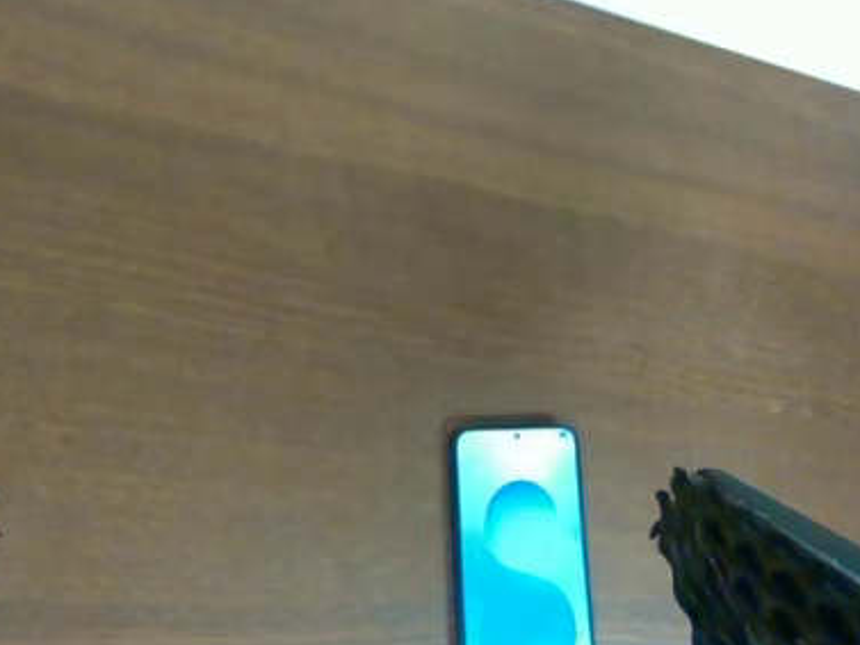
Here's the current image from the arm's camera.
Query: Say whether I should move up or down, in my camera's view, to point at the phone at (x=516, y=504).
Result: down
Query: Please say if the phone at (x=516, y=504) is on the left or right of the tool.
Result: right
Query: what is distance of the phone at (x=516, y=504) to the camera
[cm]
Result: 39.4
